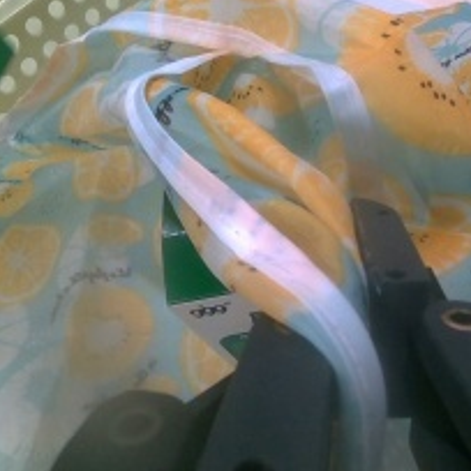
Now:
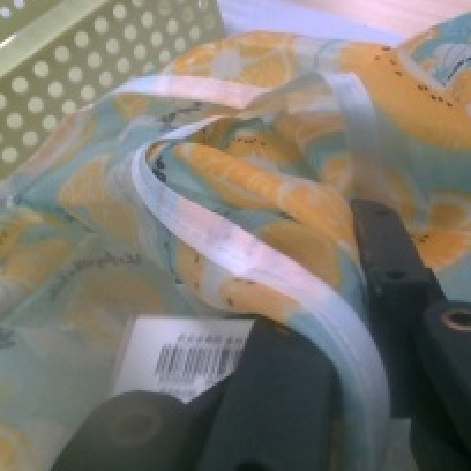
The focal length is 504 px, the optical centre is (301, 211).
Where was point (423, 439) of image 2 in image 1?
on the gripper
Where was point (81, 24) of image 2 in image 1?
out of view
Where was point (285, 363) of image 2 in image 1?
on the gripper
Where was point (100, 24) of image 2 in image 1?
out of view
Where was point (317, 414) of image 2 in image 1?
on the gripper
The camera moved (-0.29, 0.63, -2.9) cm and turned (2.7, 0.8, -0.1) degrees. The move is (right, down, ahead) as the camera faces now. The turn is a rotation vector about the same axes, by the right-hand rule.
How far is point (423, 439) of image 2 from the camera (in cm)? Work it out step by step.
In image 1: it moves with the camera, so can't triangulate
Depth ≈ 6.8 cm
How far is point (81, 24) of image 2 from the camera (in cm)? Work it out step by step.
In image 1: out of view, so can't triangulate
Depth ≈ 29.1 cm
